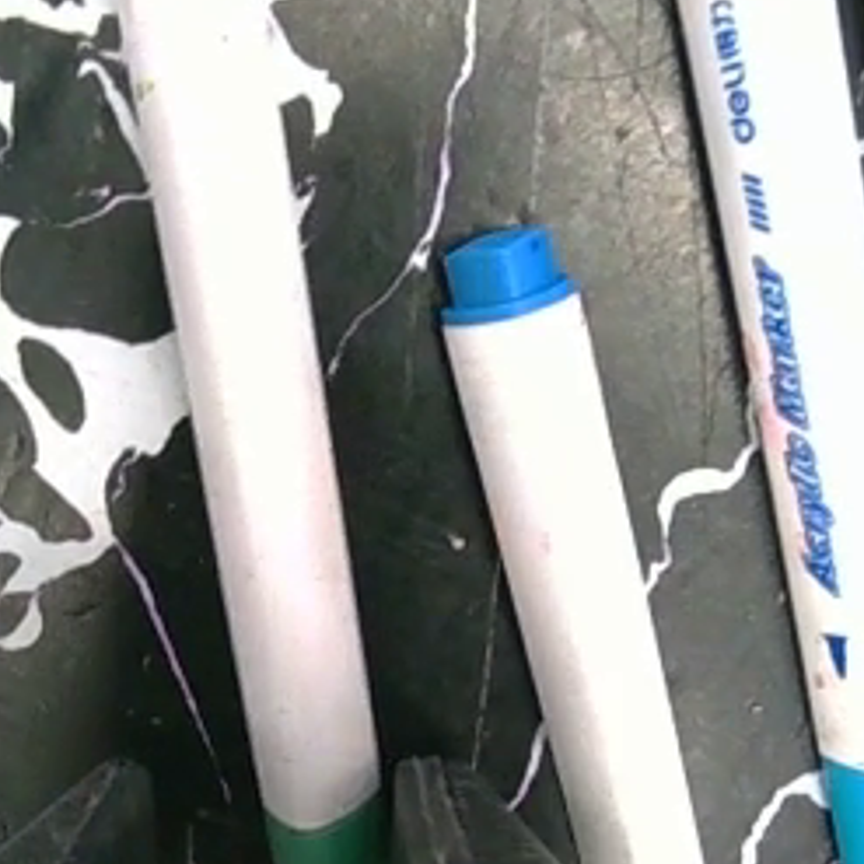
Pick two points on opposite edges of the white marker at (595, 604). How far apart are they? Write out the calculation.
True size ≈ 1.2 cm
Endpoints: (519, 621), (642, 594)
Size in the image = √((642 - 519)² + (621 - 594)²) = 126 px
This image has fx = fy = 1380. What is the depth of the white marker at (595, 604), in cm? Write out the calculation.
Depth = focal length · true size / size in the image = 1380 · 1.2 / 126 = 13.1 cm
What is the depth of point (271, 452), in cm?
12.3
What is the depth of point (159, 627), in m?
0.147
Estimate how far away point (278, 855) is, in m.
0.142
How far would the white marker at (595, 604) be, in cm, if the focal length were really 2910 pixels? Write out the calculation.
Depth = focal length · true size / size in the image = 2910 · 1.2 / 126 = 27.7 cm
